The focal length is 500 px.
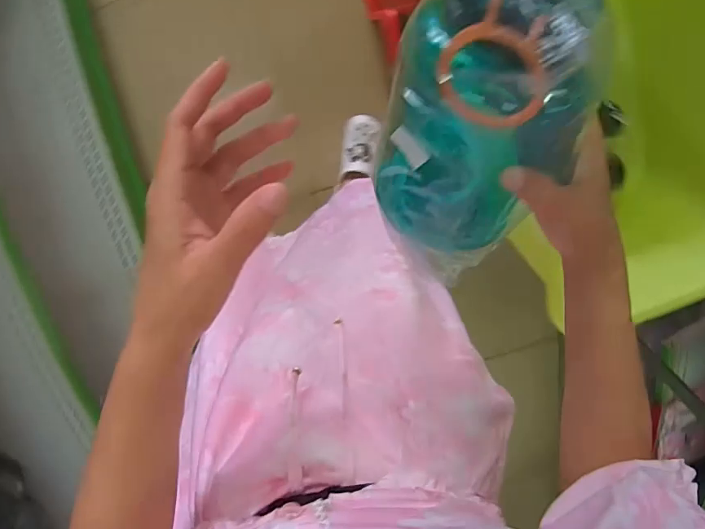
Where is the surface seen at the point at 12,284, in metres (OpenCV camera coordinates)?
(-0.516, 0.028, 0.636)

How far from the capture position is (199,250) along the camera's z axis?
224mm

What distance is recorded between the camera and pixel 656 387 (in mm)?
950

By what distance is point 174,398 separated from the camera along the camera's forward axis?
11.41 inches

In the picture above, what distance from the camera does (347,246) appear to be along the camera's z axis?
2.309 feet

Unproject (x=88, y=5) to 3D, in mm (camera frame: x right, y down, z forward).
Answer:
(-586, -605, 916)

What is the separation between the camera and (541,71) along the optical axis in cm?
18.3

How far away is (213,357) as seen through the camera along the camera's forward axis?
565 mm

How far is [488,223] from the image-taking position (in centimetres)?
29.8

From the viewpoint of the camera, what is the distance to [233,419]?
45.0cm

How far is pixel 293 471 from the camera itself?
351 millimetres
